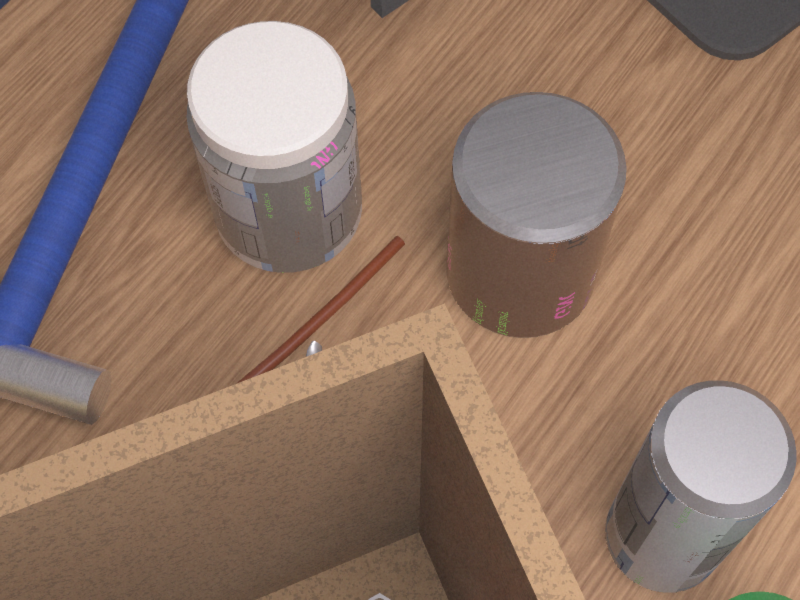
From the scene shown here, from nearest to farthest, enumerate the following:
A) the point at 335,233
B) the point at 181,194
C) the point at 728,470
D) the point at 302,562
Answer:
1. the point at 728,470
2. the point at 302,562
3. the point at 335,233
4. the point at 181,194

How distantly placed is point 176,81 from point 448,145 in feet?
0.494

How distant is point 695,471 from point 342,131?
0.215 m

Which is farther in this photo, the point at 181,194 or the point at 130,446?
the point at 181,194

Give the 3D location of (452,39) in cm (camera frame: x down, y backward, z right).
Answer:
(-14.2, -71.6, 2.9)

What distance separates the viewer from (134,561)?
18.48 inches

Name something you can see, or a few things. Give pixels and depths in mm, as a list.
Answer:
- can (531, 212): 547 mm

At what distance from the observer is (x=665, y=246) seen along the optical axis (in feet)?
2.176

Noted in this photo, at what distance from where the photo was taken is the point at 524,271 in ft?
1.876

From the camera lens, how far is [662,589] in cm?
58.2

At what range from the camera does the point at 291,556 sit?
549 millimetres

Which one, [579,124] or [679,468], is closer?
[679,468]

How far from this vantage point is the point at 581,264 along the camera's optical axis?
22.76 inches

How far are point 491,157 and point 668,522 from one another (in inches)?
6.62

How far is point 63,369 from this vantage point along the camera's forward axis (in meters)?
0.610

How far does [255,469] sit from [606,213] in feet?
0.653

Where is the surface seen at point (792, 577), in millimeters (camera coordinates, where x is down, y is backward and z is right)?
(125, -594, 177)

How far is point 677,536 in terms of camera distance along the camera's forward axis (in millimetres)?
508
